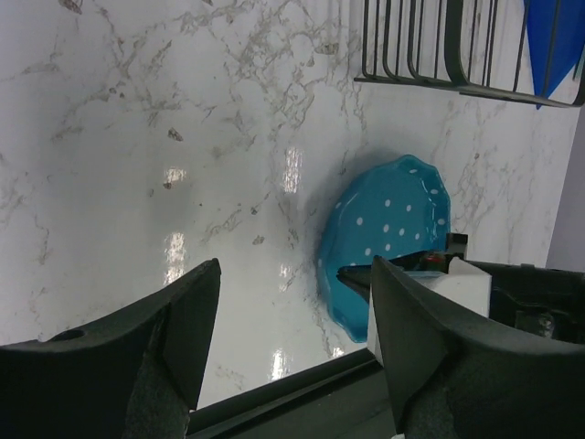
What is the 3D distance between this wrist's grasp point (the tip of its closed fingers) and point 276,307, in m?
0.180

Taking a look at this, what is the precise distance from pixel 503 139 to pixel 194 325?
0.533 metres

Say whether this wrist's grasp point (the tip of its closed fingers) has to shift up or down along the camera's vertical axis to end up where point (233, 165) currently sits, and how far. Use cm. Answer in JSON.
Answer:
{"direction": "up", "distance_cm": 5.9}

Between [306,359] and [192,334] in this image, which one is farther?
[306,359]

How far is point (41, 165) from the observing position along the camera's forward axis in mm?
196

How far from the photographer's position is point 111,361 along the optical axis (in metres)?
0.062

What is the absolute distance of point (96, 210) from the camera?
0.217m

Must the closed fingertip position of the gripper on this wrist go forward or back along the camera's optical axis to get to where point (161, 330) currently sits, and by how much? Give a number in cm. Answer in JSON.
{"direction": "back", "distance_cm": 6.5}

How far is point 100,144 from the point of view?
0.211 m

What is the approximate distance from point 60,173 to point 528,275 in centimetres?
27.4

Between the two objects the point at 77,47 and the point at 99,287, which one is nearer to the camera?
the point at 77,47

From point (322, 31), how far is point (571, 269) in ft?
2.520

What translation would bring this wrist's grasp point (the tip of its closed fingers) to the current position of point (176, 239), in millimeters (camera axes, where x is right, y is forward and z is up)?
(-83, 102, 6)

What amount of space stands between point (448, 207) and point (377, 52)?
17.5 centimetres

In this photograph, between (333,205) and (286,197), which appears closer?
(286,197)

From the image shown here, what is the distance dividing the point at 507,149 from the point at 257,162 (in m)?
0.420

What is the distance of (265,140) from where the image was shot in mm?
278

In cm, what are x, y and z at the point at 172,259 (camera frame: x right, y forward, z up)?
(-8.8, 25.2, -2.7)

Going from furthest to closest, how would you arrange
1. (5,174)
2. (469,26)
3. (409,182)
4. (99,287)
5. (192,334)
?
1. (469,26)
2. (409,182)
3. (99,287)
4. (5,174)
5. (192,334)

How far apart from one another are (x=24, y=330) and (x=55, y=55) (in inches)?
6.18

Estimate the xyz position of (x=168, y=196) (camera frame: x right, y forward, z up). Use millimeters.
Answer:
(-87, 242, 17)

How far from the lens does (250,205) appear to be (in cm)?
28.1

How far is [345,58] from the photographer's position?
1.011ft

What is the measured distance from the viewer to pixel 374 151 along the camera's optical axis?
1.156 feet

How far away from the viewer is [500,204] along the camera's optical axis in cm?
54.1

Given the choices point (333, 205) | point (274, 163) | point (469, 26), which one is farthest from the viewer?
point (469, 26)

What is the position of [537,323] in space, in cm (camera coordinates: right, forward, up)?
(12.8, 18.9, -5.5)
